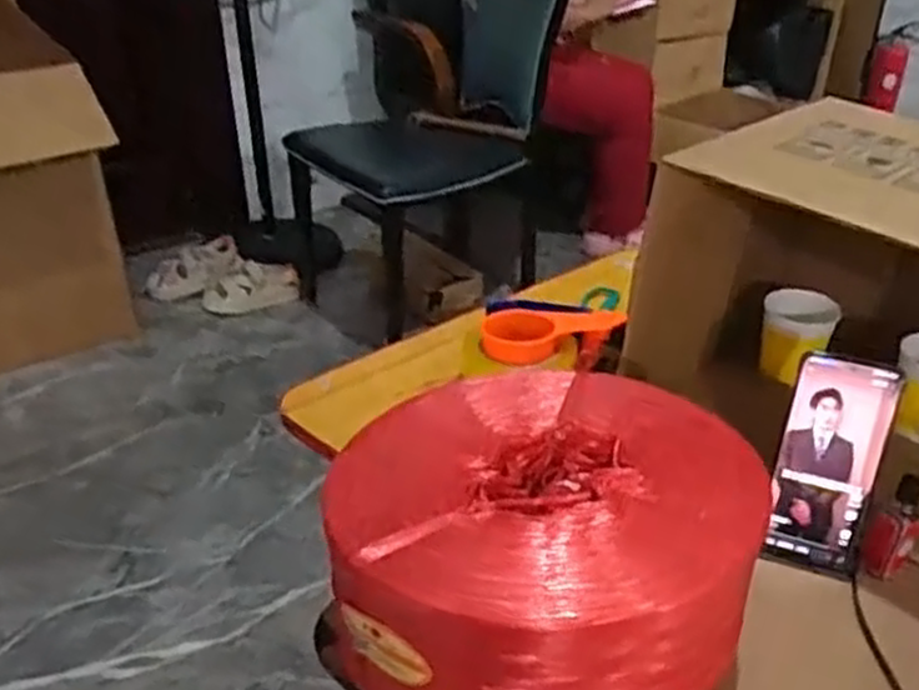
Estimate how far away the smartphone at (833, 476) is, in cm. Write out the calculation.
Opposite edges: (856, 361), (798, 564)
Physical span parallel to the image plane ~ 15.9 cm
Span in pixels = sqrt((856 - 798)**2 + (564 - 361)**2) = 211 px
Focal length ~ 920 px
Depth = focal length * physical span / span in pixels = 920 * 15.9 / 211 = 69.3 cm
